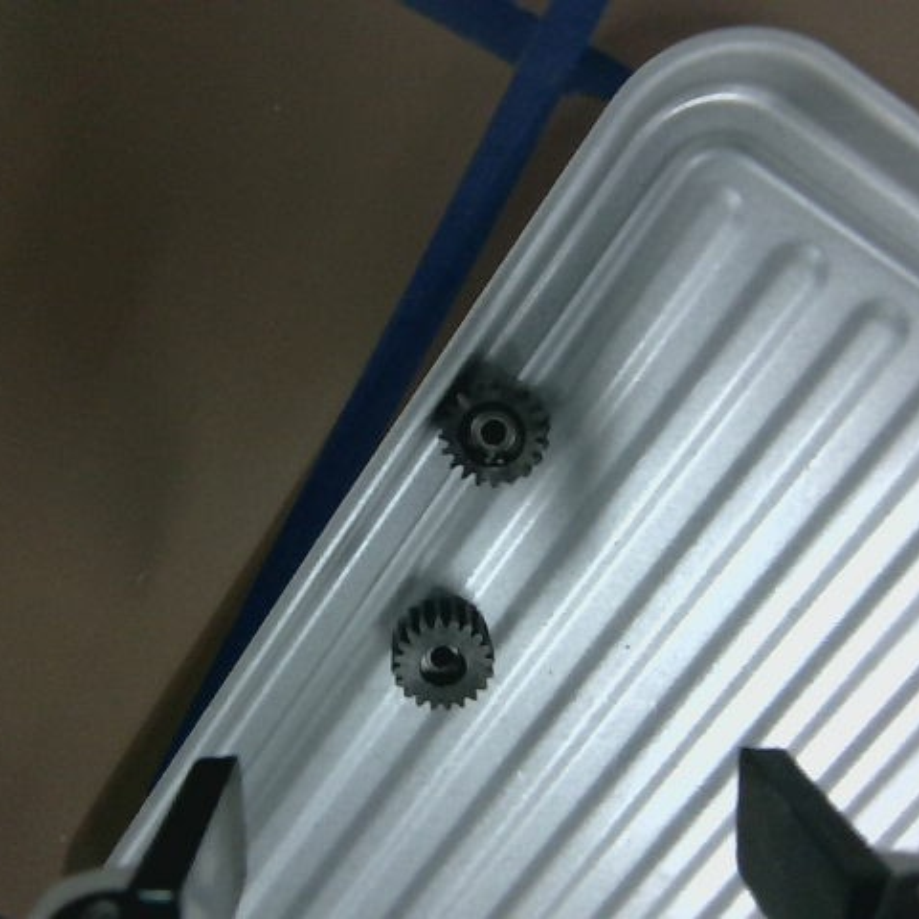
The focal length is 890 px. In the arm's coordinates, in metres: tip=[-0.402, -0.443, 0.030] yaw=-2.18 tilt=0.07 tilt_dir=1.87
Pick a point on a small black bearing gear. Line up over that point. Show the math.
Small black bearing gear: at (443, 655)
Where the gripper would land: (479, 690)
Offset right in the picture ≈ -0.007 m
Offset up in the picture ≈ 0.011 m
Picture right, in the arm's axes = (cos(yaw), sin(yaw)) = (cos(-2.18), sin(-2.18)) = (-0.572, -0.820)
Picture up, in the arm's axes = (-sin(yaw), cos(yaw)) = (0.820, -0.572)
Move = offset right × picture right + offset up × picture up = -0.007 × (-0.572, -0.820) + 0.011 × (0.820, -0.572) = (0.013, -0.001) m
Target = tip + move = (-0.402, -0.443) + (0.013, -0.001) = (-0.389, -0.444) m
Length of the move = √(0.013² + (-0.001)²) = 0.013 m
Already lined up (within 0.02 m)? 0.013 < 0.02, so yes
